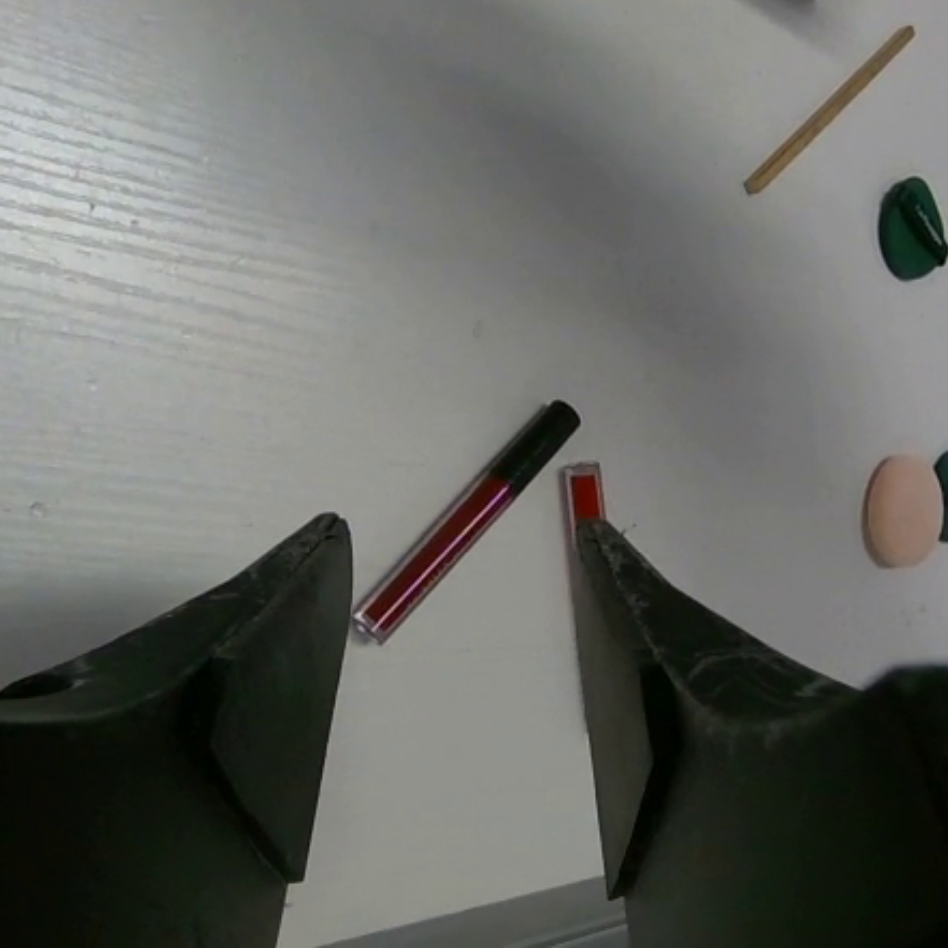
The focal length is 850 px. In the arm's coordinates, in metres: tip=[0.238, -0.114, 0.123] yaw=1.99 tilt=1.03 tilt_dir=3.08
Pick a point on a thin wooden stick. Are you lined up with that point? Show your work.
Thin wooden stick: pixel (858, 82)
Where the gripper would land if it went straight down: (233, 492)
Gap right in the picture ≈ 0.298 m
Gap up in the picture ≈ 0.182 m
Picture right, in the arm's axes = (cos(yaw), sin(yaw)) = (cos(1.99), sin(1.99)) = (-0.407, 0.913)
Picture up, in the arm's axes = (-sin(yaw), cos(yaw)) = (-0.913, -0.407)
Move = gap right × picture right + gap up × picture up = 0.298 × (-0.407, 0.913) + 0.182 × (-0.913, -0.407) = (-0.287, 0.198) m
New position = tip + move = (0.238, -0.114) + (-0.287, 0.198) = (-0.049, 0.084) m
Length of the move = √((-0.287)² + 0.198²) = 0.349 m
Lined up (within 0.02 m)? 0.349 ≥ 0.02, so no
